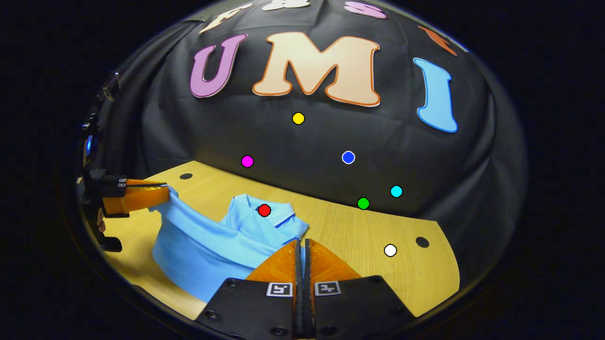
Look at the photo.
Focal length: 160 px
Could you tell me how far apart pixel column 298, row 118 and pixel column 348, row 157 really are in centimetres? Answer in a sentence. The distance of pixel column 298, row 118 from pixel column 348, row 157 is about 18.5 centimetres.
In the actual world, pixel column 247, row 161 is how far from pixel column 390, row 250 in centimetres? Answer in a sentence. distance from pixel column 247, row 161 to pixel column 390, row 250 is roughly 52.6 centimetres
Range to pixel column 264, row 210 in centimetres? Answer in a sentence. The distance between the camera and pixel column 264, row 210 comes out to 39.4 centimetres.
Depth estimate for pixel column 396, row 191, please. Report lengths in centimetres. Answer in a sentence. Relative to the camera, pixel column 396, row 191 sits at a depth of 41.7 centimetres.
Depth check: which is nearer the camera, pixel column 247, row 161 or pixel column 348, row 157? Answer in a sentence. Of pixel column 247, row 161 and pixel column 348, row 157, the camera is closer to pixel column 348, row 157.
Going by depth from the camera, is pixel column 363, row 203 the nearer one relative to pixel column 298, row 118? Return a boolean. False
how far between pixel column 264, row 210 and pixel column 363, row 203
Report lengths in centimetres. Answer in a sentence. The actual distance between pixel column 264, row 210 and pixel column 363, row 203 is close to 31.5 centimetres.
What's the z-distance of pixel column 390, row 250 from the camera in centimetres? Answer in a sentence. The camera sees pixel column 390, row 250 at a depth of 28.2 centimetres.
